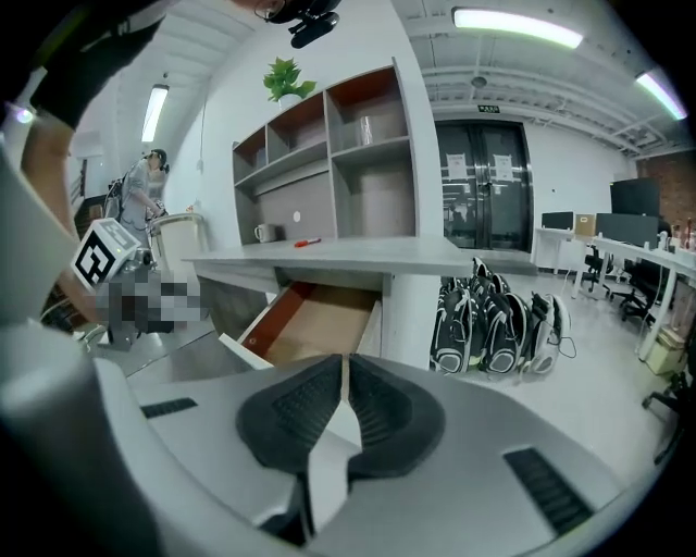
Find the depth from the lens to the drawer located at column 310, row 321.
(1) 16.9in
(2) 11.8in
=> (2) 11.8in
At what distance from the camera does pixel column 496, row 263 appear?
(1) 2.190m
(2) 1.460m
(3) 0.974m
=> (1) 2.190m
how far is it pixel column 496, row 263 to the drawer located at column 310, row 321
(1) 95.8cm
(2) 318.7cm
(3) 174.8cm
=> (2) 318.7cm
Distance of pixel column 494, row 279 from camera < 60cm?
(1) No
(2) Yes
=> (1) No
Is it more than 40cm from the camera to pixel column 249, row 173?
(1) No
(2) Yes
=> (2) Yes
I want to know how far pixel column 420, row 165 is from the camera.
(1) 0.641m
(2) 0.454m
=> (2) 0.454m
